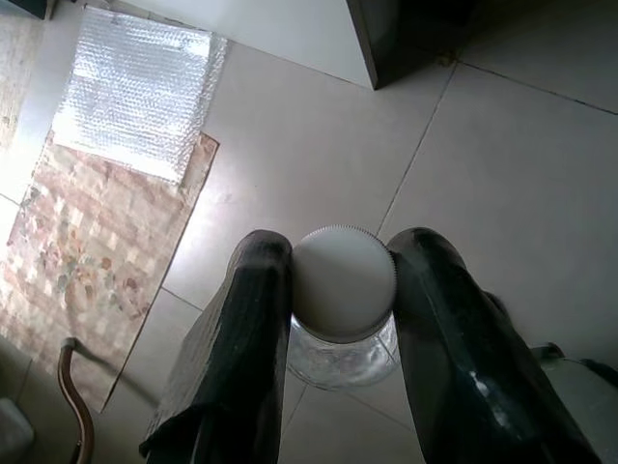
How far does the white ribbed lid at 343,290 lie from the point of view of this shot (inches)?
About 3.5 in from the camera.
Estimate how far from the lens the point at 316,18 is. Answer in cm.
Its depth is about 48.0 cm.
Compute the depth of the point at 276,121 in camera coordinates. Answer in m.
Estimated at 0.707 m.
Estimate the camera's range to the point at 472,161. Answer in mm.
That's 627 mm.
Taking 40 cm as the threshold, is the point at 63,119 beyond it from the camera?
yes
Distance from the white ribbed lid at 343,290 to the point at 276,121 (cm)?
Somewhere around 65.8 cm.
